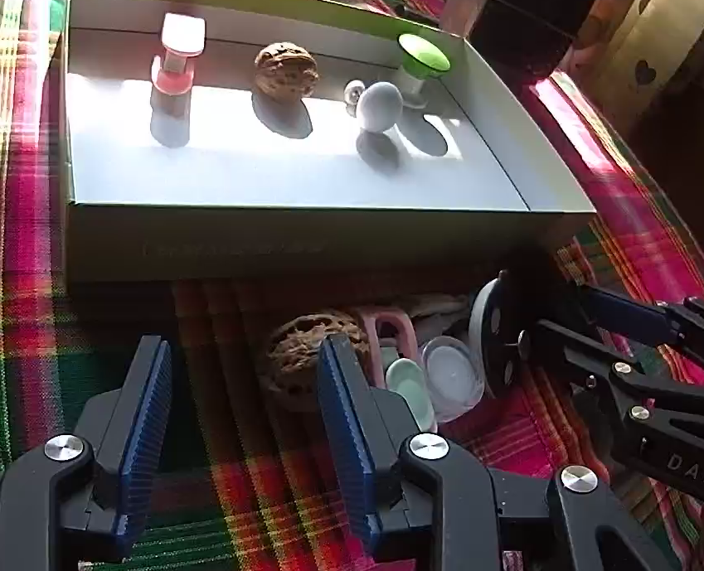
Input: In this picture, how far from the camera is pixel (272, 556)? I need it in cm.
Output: 12.2 cm.
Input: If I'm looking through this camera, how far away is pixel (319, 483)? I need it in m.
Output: 0.141 m.
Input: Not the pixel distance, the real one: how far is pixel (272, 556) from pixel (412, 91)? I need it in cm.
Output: 24.6 cm.
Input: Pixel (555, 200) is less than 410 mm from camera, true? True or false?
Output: True.
